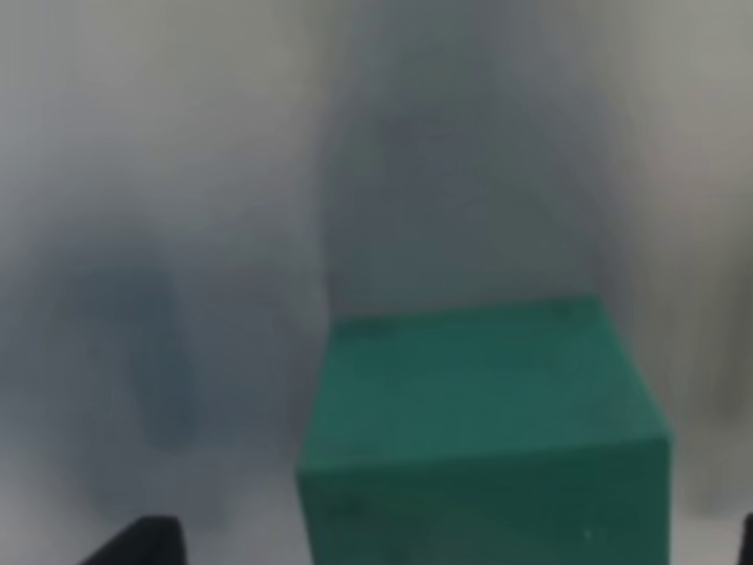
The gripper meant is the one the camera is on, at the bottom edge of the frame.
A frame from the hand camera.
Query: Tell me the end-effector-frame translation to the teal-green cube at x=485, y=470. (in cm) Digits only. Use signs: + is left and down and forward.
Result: (0.0, -2.6, -2.3)
